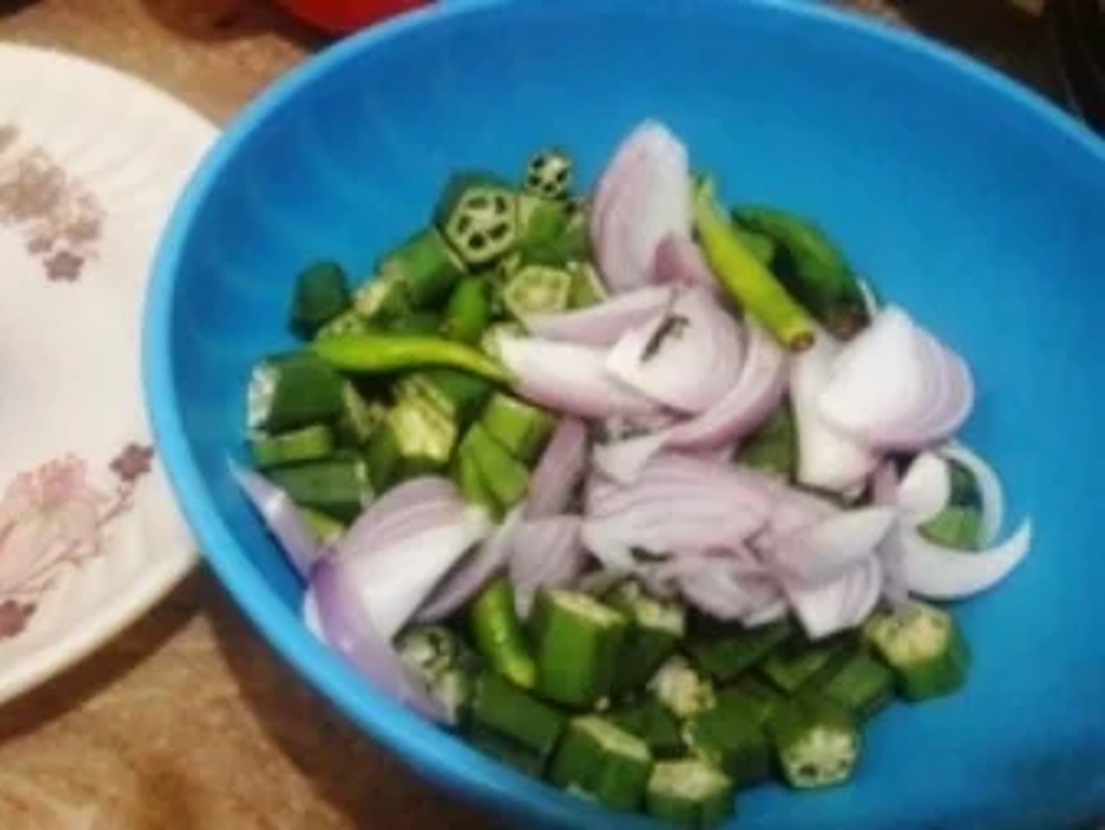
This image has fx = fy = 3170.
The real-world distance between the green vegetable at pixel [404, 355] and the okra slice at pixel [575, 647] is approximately ten centimetres.
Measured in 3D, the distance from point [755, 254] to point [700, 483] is eight centimetres.
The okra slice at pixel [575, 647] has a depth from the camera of seventy-one centimetres.
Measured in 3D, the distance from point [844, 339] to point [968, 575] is seven centimetres.
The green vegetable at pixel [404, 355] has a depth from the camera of seventy-seven centimetres.
